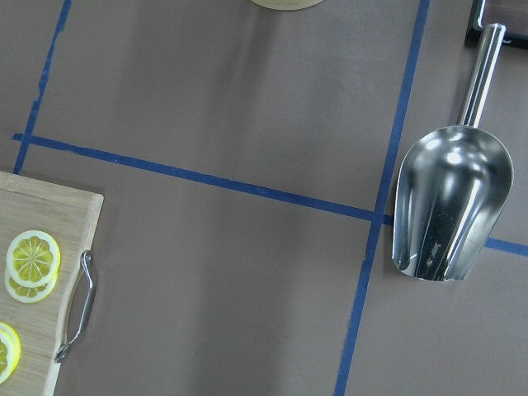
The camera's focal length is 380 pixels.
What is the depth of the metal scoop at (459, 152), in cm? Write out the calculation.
Physical span ≈ 8.5 cm
Opposite edges: (425, 135), (513, 179)
Span in the image = √((513 − 425)² + (179 − 135)²) = 98 px
Depth = focal length × physical span ÷ span in the image = 380 × 8.5 ÷ 98 = 33.0 cm
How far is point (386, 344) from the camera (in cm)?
37.4
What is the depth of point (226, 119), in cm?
41.4
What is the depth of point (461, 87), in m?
0.39
